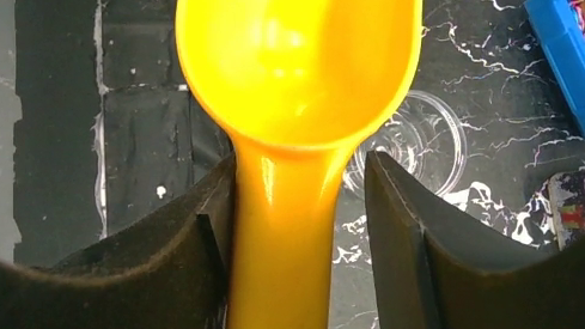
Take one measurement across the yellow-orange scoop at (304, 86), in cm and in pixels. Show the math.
Real span ~ 4.9 cm
Edge pixels: (188, 80), (404, 93)
Span in the image = sqrt((404 - 188)**2 + (93 - 80)**2) = 216 px
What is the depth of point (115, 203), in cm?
35.9
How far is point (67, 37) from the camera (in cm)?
37.1
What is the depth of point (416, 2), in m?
0.125
